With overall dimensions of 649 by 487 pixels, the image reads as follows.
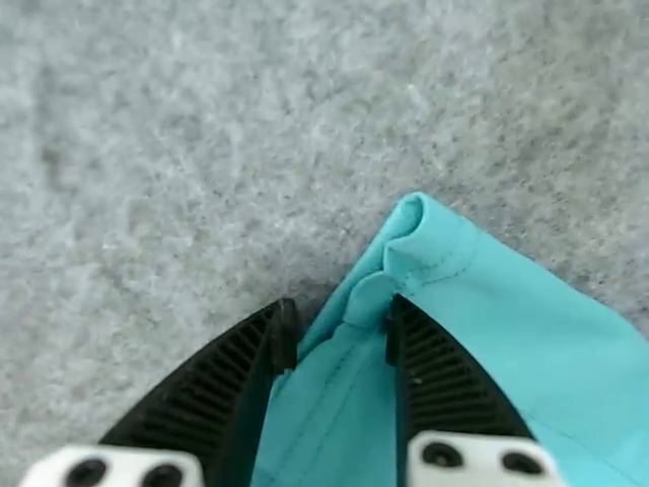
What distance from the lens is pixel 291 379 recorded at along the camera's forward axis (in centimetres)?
12.6

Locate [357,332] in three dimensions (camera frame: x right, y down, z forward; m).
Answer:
(0.012, 0.025, 0.124)

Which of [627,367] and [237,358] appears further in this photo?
[627,367]

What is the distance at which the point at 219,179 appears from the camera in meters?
0.106

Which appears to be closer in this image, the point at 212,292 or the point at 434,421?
the point at 434,421

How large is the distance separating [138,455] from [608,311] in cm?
12.5

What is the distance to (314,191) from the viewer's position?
110 mm

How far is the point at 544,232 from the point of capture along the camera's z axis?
12.1 centimetres

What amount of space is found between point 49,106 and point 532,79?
107mm

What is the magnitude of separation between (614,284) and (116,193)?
0.438 feet

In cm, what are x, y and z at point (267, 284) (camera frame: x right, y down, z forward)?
(-1.2, 1.1, 11.7)

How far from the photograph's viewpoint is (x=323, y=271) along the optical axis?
117 mm

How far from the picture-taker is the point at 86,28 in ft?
0.306

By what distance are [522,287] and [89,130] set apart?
0.368ft

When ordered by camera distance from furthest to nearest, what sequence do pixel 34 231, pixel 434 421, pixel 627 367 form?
1. pixel 627 367
2. pixel 34 231
3. pixel 434 421

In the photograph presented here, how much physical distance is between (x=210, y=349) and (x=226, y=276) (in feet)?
0.061

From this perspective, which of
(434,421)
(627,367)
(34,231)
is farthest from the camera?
(627,367)

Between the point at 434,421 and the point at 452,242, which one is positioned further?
the point at 452,242

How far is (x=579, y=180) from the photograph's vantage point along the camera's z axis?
118mm

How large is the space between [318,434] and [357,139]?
0.082 meters

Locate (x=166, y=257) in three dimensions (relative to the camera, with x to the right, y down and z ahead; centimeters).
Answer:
(-3.5, 0.4, 11.1)

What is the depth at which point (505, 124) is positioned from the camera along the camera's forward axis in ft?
0.362

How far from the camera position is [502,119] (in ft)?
0.360
